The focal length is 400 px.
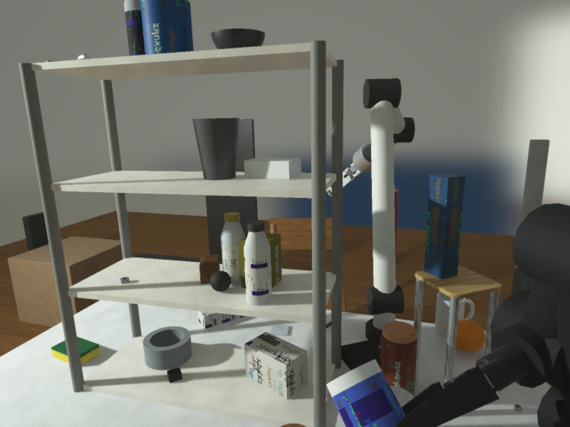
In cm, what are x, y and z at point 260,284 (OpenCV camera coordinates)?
(-4.3, 12.3, 69.8)

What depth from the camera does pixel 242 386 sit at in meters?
0.823

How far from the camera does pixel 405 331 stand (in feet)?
2.519

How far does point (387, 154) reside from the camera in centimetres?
94.2

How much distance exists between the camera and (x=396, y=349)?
2.471 feet

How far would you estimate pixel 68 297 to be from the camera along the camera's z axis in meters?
0.791

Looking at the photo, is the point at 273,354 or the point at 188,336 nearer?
the point at 273,354

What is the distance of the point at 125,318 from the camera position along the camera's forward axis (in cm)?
114.3

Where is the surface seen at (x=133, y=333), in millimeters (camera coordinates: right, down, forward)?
(-384, 304, 1018)

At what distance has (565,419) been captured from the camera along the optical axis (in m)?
0.546

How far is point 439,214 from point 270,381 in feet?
1.515

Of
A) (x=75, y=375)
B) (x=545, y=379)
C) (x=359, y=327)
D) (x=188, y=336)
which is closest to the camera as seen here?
(x=545, y=379)

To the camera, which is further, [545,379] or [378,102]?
[378,102]

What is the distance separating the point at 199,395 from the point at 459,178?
64.5cm

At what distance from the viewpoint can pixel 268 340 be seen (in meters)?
0.849

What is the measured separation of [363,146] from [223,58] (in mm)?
694

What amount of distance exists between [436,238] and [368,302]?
31.7cm
